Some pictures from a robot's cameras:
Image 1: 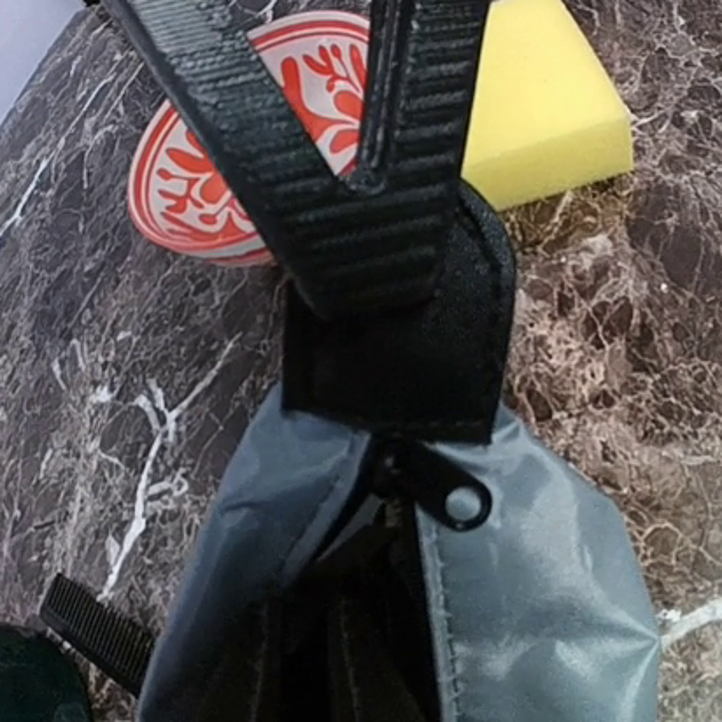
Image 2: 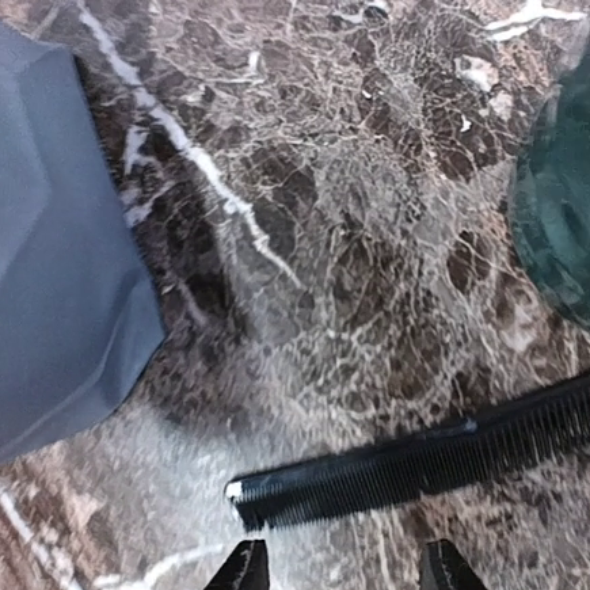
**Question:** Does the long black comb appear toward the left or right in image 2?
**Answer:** Right.

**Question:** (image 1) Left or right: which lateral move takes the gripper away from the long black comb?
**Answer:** Right.

